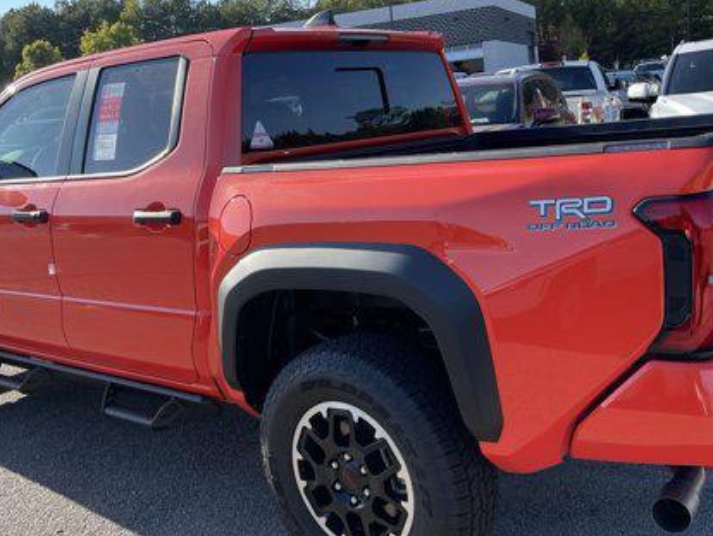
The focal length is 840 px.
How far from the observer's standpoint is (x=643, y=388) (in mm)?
2159

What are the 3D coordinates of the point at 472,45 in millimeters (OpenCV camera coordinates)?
(6656, -12710, 47668)

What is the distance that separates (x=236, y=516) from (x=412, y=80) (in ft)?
7.14

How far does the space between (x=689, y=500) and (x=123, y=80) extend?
8.95 feet

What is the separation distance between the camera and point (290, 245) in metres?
2.80

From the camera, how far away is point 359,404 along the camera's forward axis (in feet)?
8.83

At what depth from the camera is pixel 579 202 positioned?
7.06ft

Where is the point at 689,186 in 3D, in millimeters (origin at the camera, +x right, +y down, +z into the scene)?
(816, -198, 2025)

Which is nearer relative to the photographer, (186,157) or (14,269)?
(186,157)

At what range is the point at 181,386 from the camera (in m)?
3.41

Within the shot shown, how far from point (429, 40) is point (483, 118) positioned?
4.99 meters

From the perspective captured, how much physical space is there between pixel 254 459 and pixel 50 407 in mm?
1729

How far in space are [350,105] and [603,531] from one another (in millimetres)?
2054

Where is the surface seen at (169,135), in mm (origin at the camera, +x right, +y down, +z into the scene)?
(-727, -517, 3278)

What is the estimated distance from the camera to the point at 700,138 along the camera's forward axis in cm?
207

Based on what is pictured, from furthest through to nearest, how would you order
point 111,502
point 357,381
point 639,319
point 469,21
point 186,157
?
point 469,21
point 111,502
point 186,157
point 357,381
point 639,319

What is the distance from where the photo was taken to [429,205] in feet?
8.02

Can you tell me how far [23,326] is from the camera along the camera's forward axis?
407cm

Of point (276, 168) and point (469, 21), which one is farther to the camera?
point (469, 21)

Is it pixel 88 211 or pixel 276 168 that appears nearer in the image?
pixel 276 168

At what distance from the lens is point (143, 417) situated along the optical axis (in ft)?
11.4

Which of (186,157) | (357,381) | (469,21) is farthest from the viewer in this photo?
(469,21)

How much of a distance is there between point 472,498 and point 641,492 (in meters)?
1.22
